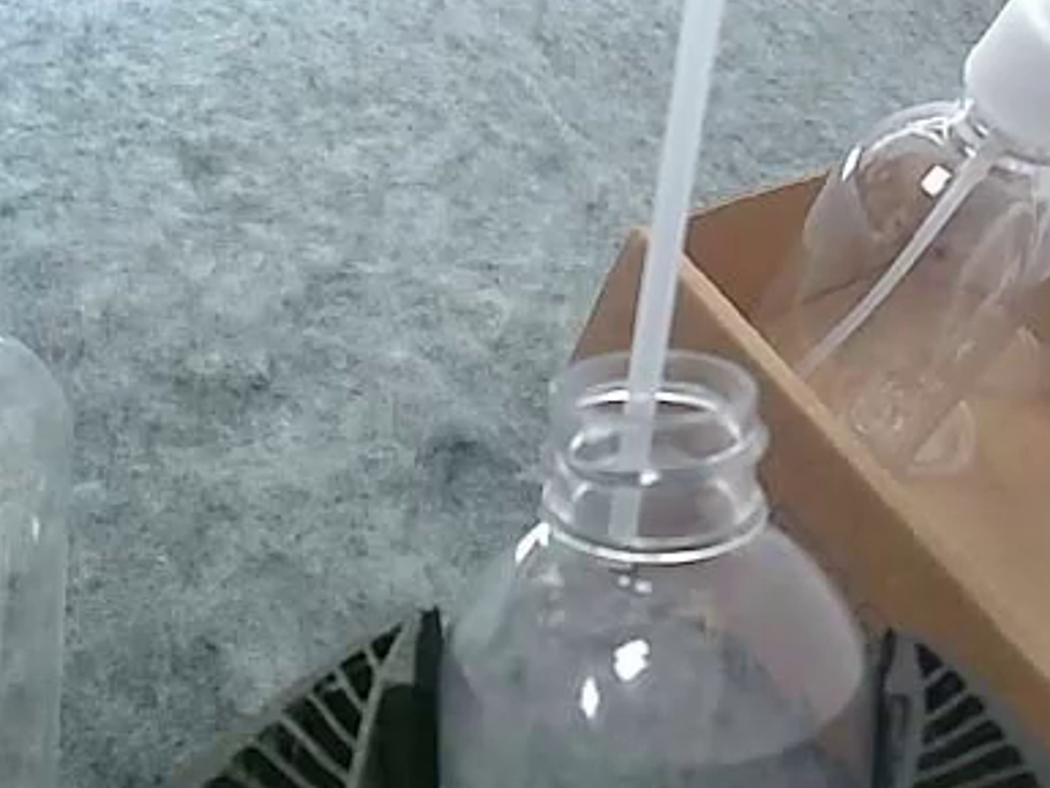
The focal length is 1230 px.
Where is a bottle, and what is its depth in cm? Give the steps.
Location: (658, 677)
Opposite edges: (443, 704), (871, 704)
Apparent span = 871 - 443 = 428 px
Physical span ≈ 4.1 cm
Distance = focal length * physical span / apparent span = 1230 * 4.1 / 428 = 11.8 cm
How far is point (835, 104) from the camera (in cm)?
40.3
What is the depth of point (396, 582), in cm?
23.2
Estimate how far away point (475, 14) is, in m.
0.37
